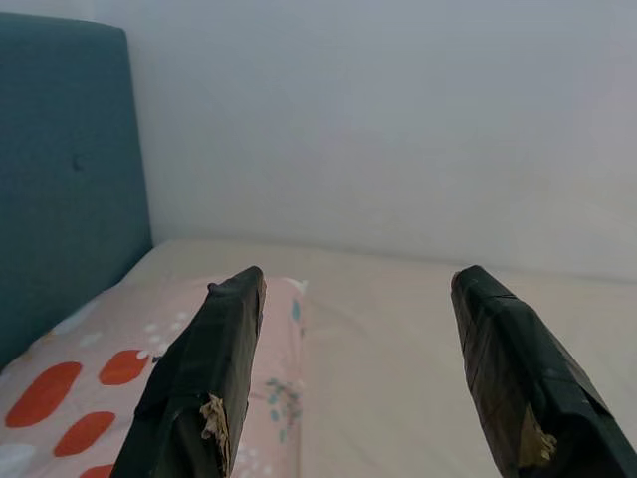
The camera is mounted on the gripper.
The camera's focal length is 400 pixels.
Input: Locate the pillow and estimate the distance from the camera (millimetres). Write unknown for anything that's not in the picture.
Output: (89, 377), 418 mm
